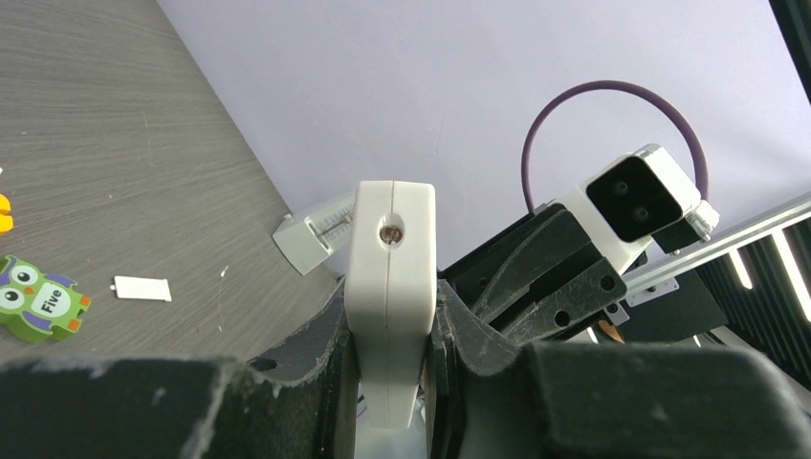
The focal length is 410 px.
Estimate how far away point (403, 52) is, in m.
0.77
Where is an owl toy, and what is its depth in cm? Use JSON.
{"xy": [38, 298], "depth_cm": 32.5}
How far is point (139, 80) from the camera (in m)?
0.60
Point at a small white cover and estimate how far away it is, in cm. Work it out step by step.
Position in the image: (142, 288)
Endpoints: (110, 286), (169, 291)
Apparent span = √((169 − 110)² + (291 − 286)²) = 59 px
True span ≈ 6.0 cm
Distance from the camera = focal length × true span ÷ apparent span = 410 × 6.0 ÷ 59 = 41.7 cm
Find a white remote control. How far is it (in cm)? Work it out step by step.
Position in the image: (389, 278)
Endpoints: (344, 304), (435, 304)
Apparent span = 435 − 344 = 91 px
True span ≈ 1.9 cm
Distance from the camera = focal length × true span ÷ apparent span = 410 × 1.9 ÷ 91 = 8.6 cm
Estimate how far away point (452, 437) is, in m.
0.07
